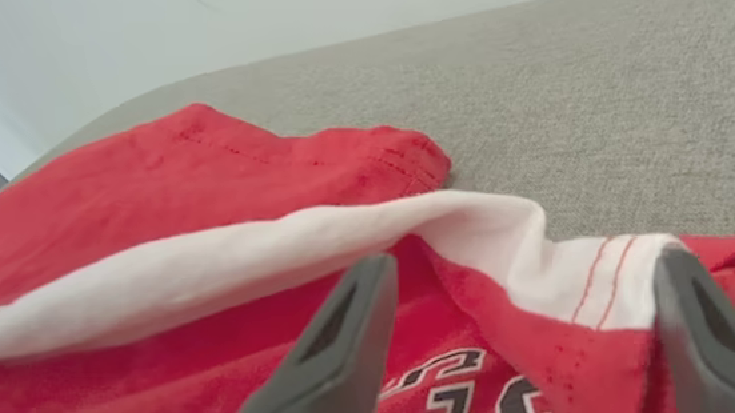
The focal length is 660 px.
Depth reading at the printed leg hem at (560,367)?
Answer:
Around 10.2 centimeters.
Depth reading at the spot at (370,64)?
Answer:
Around 35.5 centimeters.
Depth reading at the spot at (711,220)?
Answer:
Around 14.2 centimeters.
